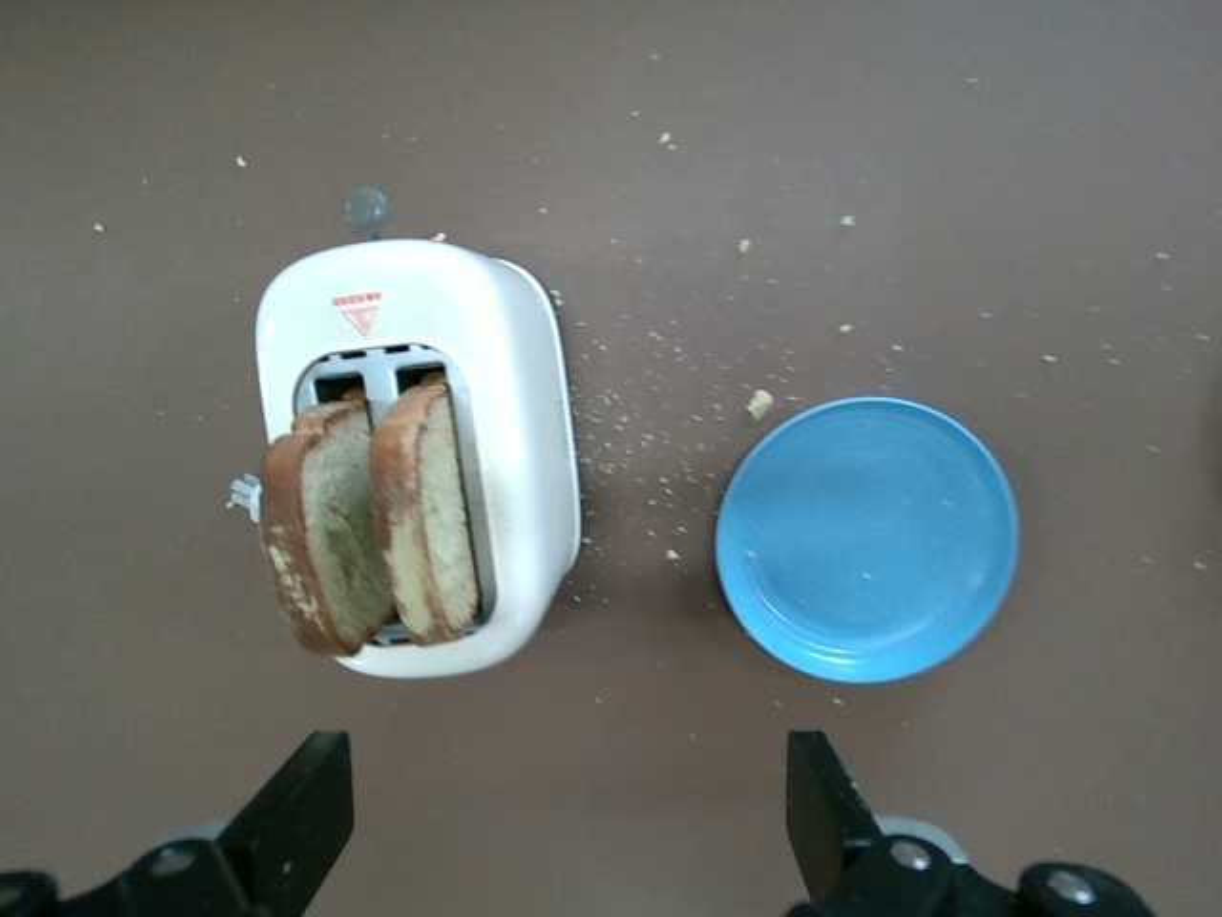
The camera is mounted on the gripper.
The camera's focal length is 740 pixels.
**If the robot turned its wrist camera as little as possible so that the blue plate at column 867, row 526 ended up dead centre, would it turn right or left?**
right

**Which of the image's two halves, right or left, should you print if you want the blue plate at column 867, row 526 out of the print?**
left

